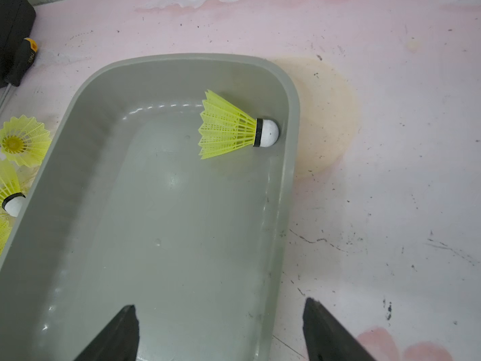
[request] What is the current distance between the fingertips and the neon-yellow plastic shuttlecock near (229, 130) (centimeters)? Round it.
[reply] Approximately 16 cm.
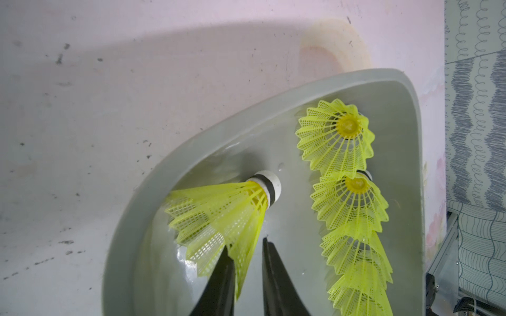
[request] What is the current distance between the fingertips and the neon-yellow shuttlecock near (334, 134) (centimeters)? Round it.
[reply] Approximately 15 cm.
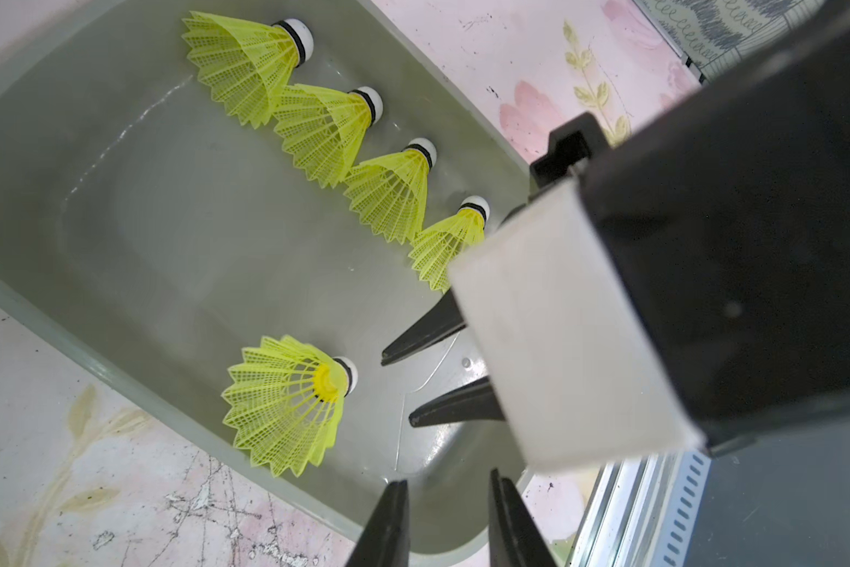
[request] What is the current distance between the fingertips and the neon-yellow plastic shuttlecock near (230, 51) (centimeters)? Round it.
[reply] Approximately 29 cm.
